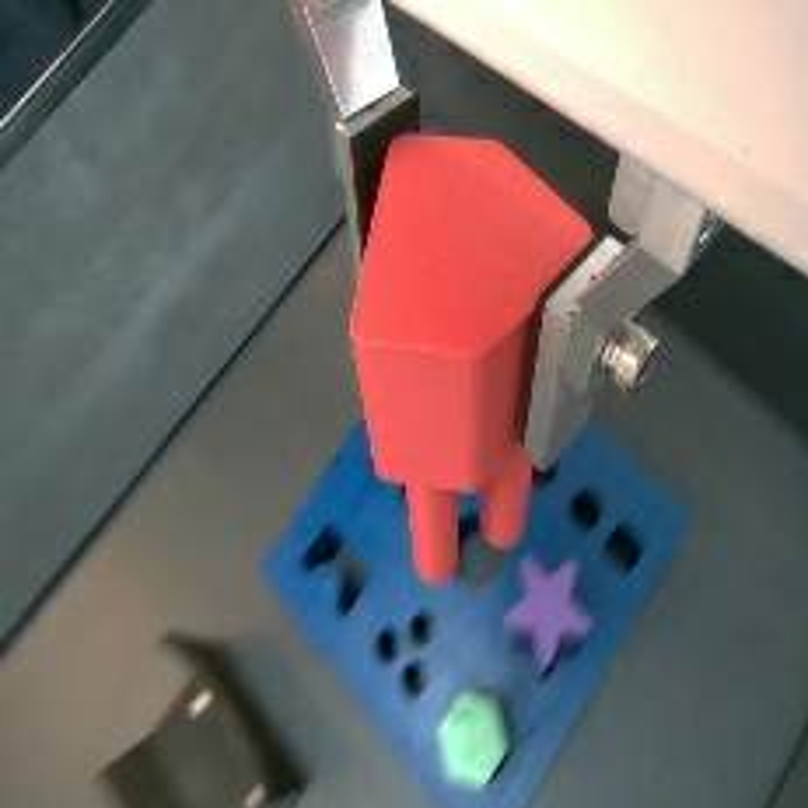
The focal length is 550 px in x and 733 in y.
Confirm or deny: the green peg is wider than 2 cm.
Answer: yes
Okay, the dark fixture versus the purple star post: which one's closer to the camera?
Answer: purple star post
How far into the scene is the green peg, counting from the camera? Answer in cm.
Answer: 32.5
